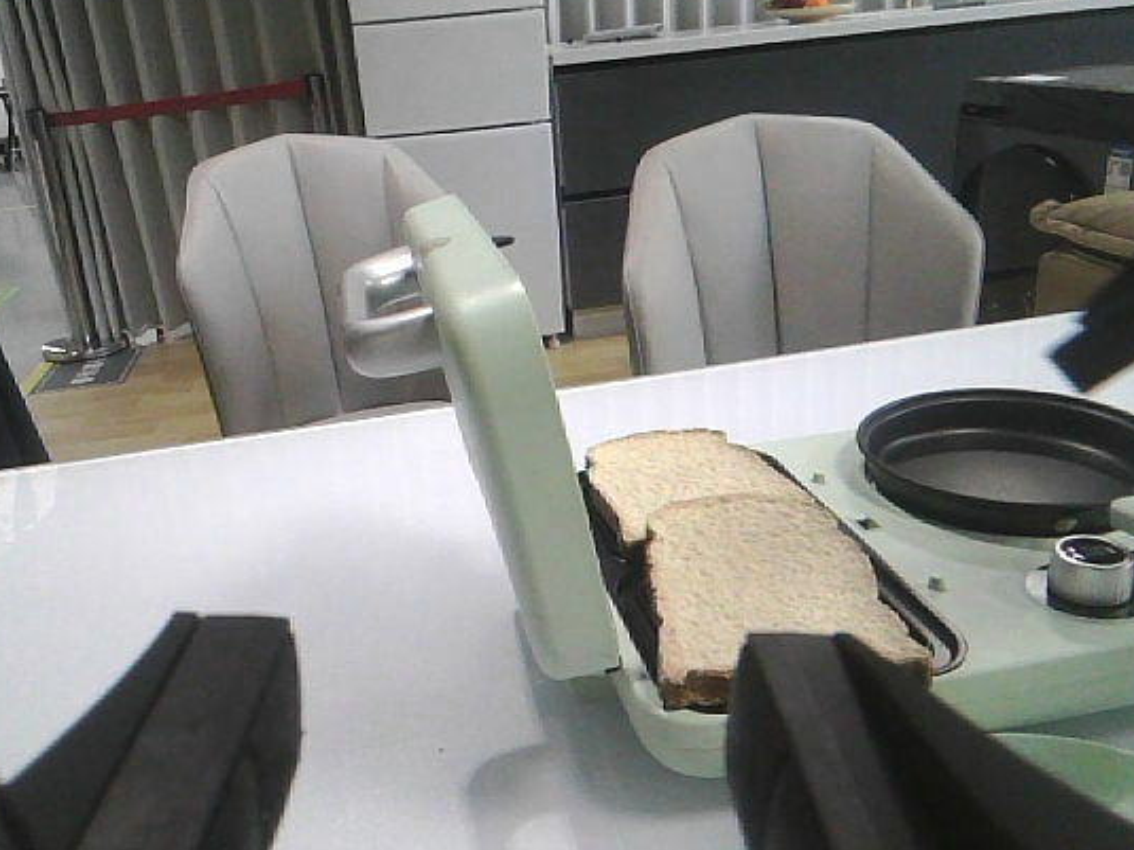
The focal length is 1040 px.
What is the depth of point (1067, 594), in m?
0.469
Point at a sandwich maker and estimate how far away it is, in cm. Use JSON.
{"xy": [1020, 658], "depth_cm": 44.0}
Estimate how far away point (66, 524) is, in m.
0.782
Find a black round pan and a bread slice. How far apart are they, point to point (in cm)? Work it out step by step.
Black round pan: pixel (988, 461), depth: about 62.4 cm
Bread slice: pixel (738, 567), depth: about 48.0 cm
Difference across the image: about 18.5 cm
Depth difference = 62.4 - 48.0 = 14.4 cm
Straight-line distance = sqrt(difference across the image^2 + depth difference^2) = sqrt(18.5^2 + 14.4^2) = 23.4 cm
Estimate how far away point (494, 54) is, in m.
3.166
